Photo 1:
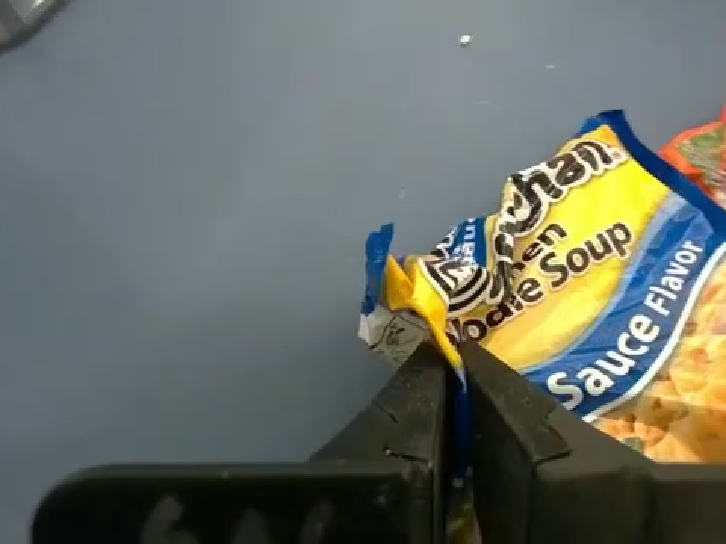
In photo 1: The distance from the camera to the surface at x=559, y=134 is 169 mm.
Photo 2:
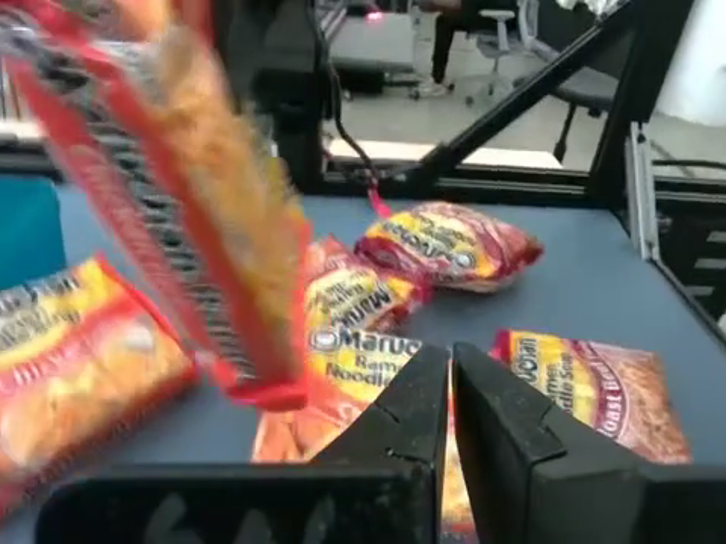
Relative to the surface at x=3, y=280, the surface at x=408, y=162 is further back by 272 mm.
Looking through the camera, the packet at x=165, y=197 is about 107 mm away.
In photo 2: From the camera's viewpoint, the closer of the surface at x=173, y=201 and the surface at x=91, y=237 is the surface at x=173, y=201.
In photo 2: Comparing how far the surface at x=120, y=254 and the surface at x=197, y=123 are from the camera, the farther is the surface at x=120, y=254.
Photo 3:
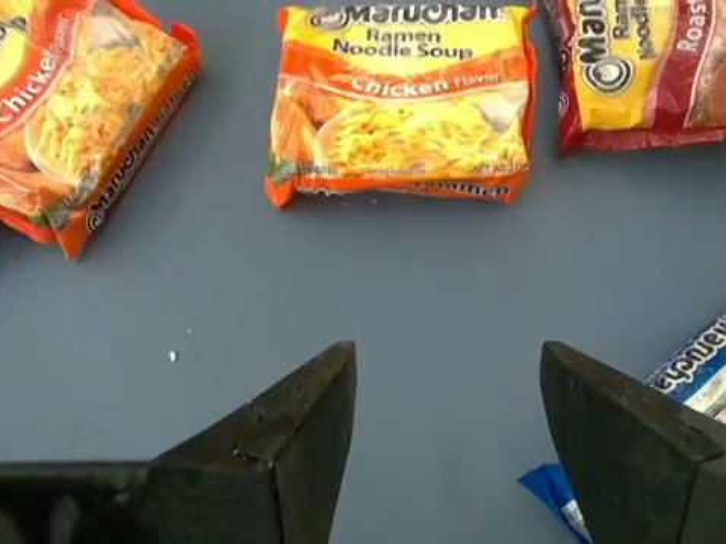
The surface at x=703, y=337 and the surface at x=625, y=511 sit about 160 mm from each other.
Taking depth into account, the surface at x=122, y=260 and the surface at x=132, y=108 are 75 mm apart.
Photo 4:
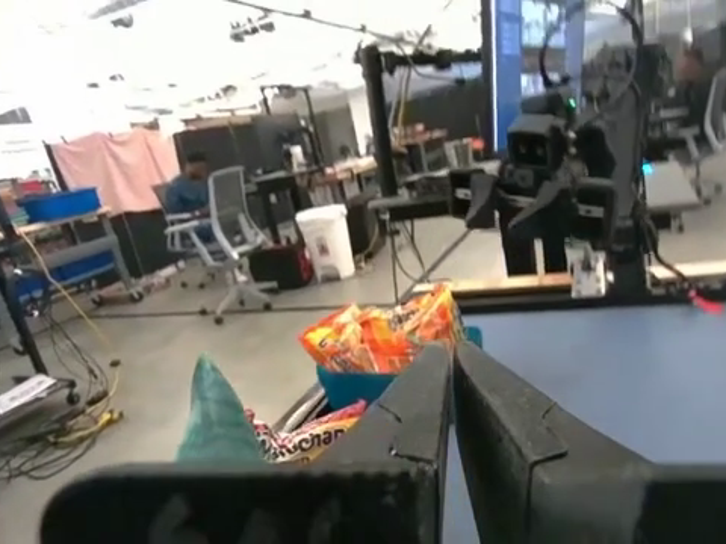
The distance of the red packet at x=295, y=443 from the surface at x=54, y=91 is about 5489 mm.
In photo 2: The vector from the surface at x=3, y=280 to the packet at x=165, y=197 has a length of 301 mm.
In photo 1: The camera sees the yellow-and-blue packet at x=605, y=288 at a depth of 116 mm.
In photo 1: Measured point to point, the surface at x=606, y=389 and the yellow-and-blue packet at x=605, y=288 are 25 mm apart.
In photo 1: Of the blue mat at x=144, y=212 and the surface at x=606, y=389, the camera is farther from the blue mat at x=144, y=212.
